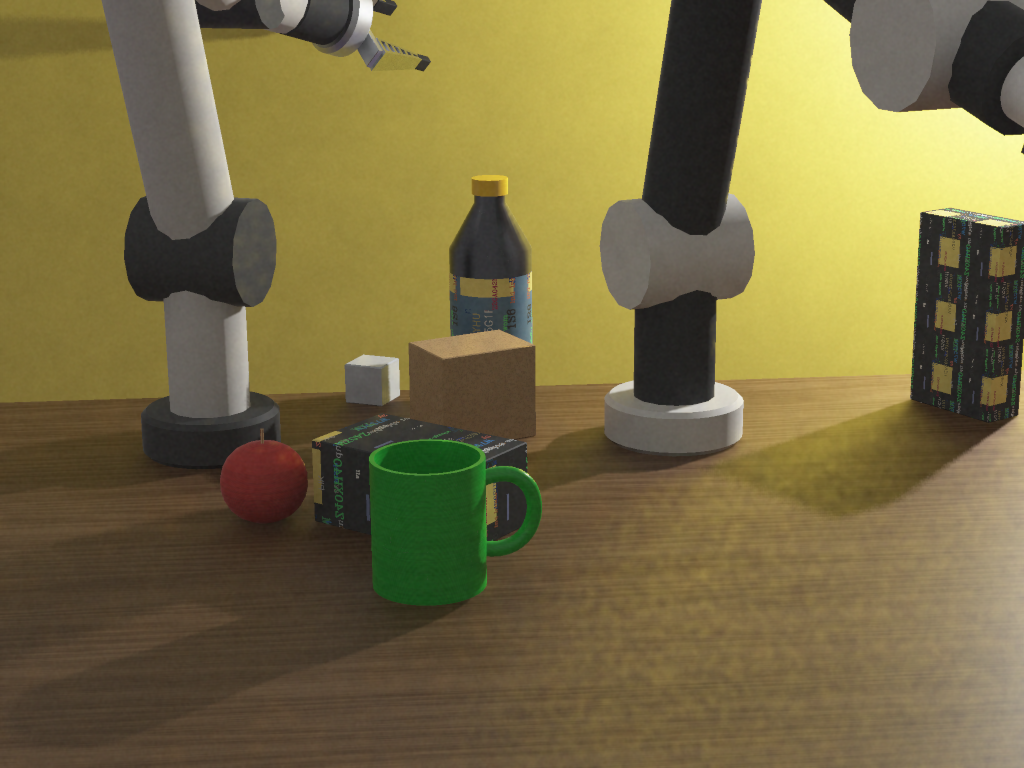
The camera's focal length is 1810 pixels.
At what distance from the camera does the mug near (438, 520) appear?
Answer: around 1099 mm
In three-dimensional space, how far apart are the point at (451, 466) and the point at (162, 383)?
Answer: around 834 mm
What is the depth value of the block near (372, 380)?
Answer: around 1527 mm
